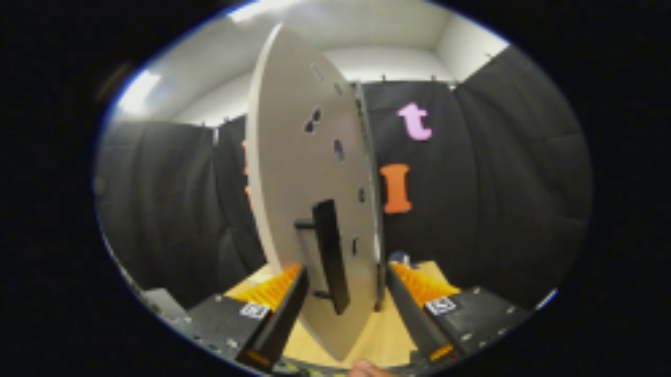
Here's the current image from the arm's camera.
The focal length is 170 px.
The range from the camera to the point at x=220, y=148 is 112.1 cm.
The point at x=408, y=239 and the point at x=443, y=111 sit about 103.8 cm from each other.
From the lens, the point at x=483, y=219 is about 82.8 cm away.
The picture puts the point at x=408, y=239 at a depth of 101.1 cm.
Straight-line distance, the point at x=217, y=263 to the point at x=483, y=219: 198.8 cm.
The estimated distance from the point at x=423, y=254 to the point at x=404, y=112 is 108.7 cm.
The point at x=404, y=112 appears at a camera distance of 95.2 cm.
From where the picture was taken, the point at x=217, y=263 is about 102.1 cm away.
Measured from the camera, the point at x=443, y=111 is 89.4 cm away.
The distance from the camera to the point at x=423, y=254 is 98.8 cm.
